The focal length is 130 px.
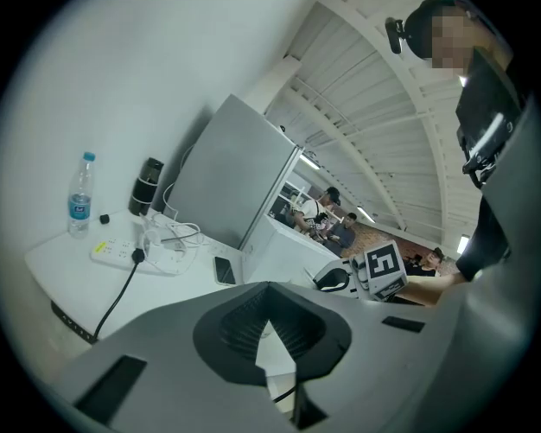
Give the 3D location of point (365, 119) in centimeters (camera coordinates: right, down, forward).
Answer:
(135.0, -137.3, 134.1)

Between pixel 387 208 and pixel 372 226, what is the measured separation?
683 mm

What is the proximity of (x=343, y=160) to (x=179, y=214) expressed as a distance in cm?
301.8

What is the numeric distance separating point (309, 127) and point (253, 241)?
8.472 feet

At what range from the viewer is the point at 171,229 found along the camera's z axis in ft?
1.597

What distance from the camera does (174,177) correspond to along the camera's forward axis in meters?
0.629

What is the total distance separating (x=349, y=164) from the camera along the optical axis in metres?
2.459

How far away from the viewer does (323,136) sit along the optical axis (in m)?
2.206

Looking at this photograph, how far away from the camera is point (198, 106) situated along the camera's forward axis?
48.9cm

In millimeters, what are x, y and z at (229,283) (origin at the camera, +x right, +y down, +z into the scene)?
(-142, 230, 412)

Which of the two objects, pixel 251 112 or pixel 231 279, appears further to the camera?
pixel 251 112

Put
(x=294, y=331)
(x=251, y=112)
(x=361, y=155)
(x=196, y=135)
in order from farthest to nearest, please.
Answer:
1. (x=361, y=155)
2. (x=196, y=135)
3. (x=251, y=112)
4. (x=294, y=331)

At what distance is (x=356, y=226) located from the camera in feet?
12.345

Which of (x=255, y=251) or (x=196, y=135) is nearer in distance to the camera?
(x=255, y=251)

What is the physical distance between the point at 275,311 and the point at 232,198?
0.652 metres

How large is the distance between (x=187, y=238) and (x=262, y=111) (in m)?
1.311

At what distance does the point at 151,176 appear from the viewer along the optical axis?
0.402m

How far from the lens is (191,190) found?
0.583m

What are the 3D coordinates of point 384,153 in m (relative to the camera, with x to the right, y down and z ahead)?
(1.898, -1.056, 1.640)

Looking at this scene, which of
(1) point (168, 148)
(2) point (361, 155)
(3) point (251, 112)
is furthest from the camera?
(2) point (361, 155)

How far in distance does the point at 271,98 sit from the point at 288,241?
1.458 m

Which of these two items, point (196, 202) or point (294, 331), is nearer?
point (294, 331)

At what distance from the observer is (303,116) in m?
1.985
